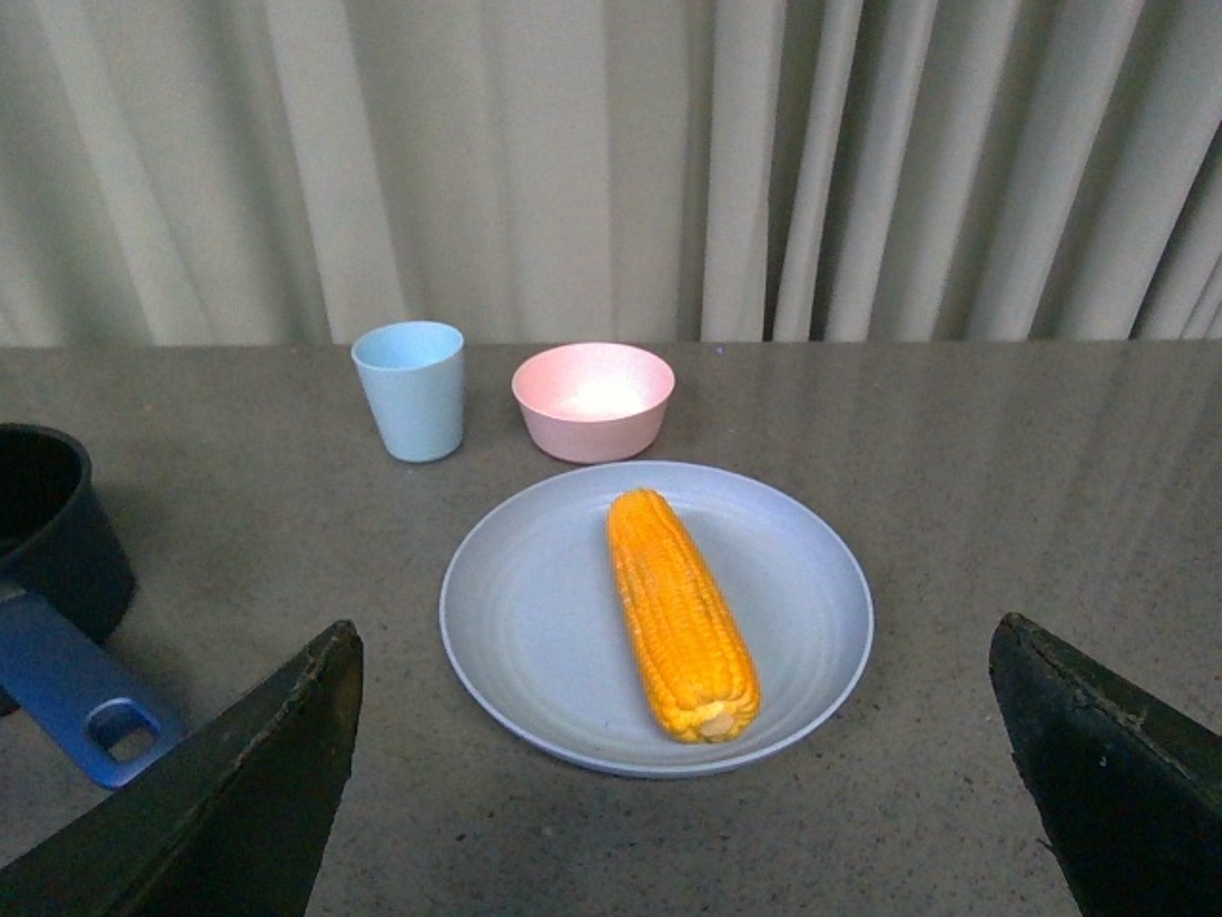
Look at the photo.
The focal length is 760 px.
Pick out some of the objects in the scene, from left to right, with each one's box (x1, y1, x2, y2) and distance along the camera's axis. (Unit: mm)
white curtain: [0, 0, 1222, 346], 608 mm
black pan with blue handle: [0, 424, 183, 789], 369 mm
light blue cup: [351, 321, 464, 462], 491 mm
white plate: [439, 460, 874, 778], 408 mm
pink bowl: [512, 342, 676, 464], 598 mm
yellow corn cob: [607, 489, 760, 743], 330 mm

